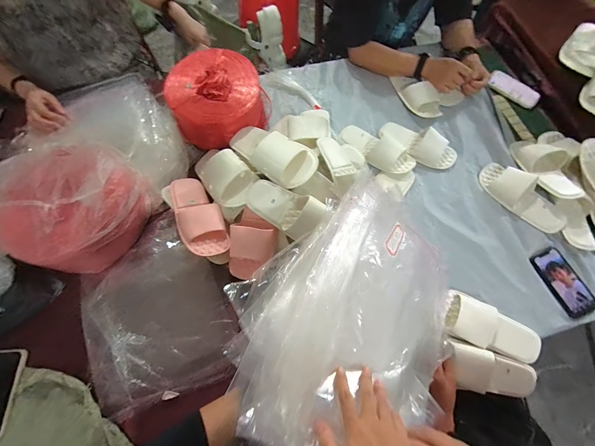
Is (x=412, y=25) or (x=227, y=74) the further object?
(x=412, y=25)

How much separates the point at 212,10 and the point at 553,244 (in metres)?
1.399

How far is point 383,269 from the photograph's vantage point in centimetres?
43.9

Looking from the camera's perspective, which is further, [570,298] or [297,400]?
[570,298]

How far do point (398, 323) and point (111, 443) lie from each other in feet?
1.905

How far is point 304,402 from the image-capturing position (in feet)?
1.078

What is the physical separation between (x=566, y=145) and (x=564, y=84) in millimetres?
203

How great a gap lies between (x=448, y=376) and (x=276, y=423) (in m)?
0.424

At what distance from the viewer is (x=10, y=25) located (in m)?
0.688

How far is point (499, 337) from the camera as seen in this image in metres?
0.588

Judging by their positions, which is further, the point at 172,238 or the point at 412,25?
the point at 412,25

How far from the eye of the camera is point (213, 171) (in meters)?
0.630

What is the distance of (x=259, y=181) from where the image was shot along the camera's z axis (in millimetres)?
605

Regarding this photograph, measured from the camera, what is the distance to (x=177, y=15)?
97.4 cm

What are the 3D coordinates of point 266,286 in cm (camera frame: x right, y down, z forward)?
(-4.2, 8.7, 36.5)

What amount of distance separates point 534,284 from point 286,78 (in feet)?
2.954

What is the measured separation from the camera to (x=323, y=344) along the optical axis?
1.216 ft

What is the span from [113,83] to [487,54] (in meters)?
1.238

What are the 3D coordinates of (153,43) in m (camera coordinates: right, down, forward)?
(-0.974, -1.219, 1.813)

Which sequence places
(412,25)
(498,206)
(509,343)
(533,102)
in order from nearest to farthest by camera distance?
(509,343) < (498,206) < (533,102) < (412,25)

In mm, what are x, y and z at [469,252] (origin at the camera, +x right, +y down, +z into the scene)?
(447, 76, 694)

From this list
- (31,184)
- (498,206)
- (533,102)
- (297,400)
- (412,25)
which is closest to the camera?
(297,400)

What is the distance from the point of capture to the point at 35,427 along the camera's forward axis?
518 mm
